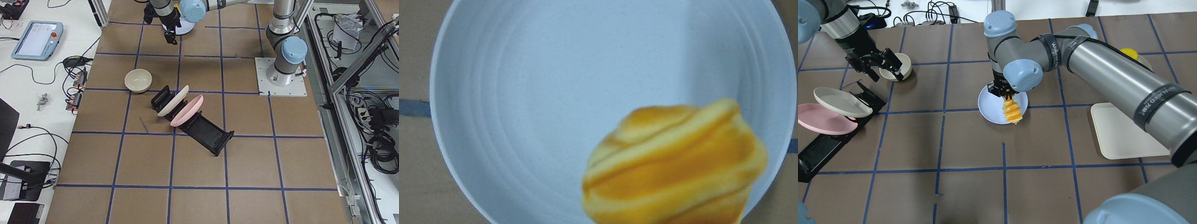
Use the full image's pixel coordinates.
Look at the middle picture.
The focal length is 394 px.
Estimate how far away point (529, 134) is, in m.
0.24
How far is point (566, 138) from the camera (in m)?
0.24
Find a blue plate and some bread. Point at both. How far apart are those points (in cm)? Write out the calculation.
Blue plate: at (584, 75), depth ≈ 23.3 cm
Bread: at (676, 187), depth ≈ 11.6 cm
Gap across the image ≈ 6.2 cm
Depth gap = 23.3 - 11.6 = 11.7 cm
Total distance = √(gap across the image² + depth gap²) = √(6.2² + 11.7²) = 13.2 cm
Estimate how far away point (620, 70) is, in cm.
23.4
